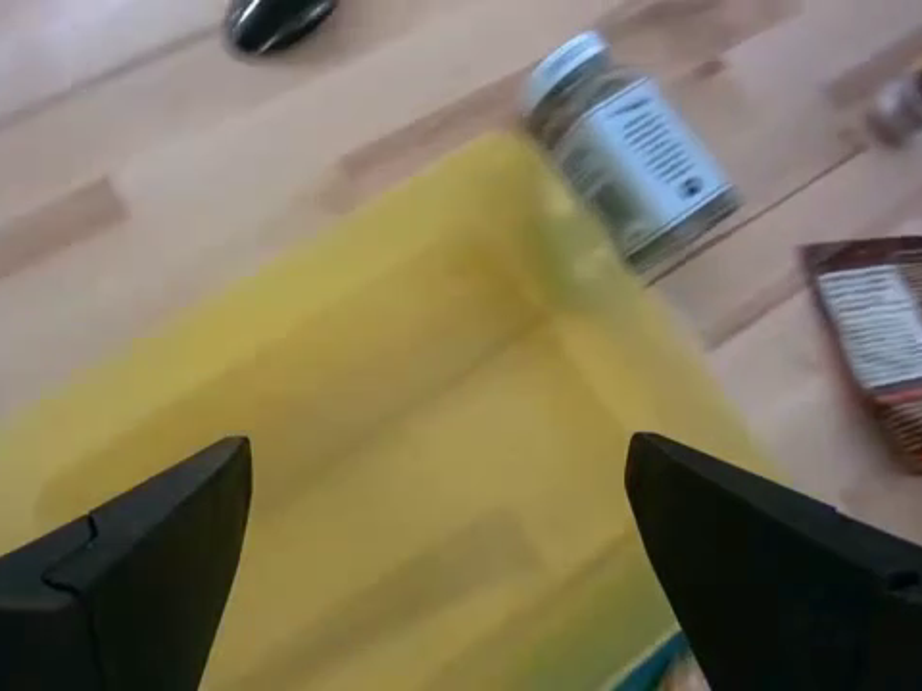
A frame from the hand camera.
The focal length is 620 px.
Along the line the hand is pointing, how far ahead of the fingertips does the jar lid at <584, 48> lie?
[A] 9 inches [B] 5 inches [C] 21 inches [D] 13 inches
[A]
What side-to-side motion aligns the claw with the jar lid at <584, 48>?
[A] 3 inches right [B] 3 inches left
[A]
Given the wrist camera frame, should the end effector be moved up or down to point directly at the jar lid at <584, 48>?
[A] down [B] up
[B]
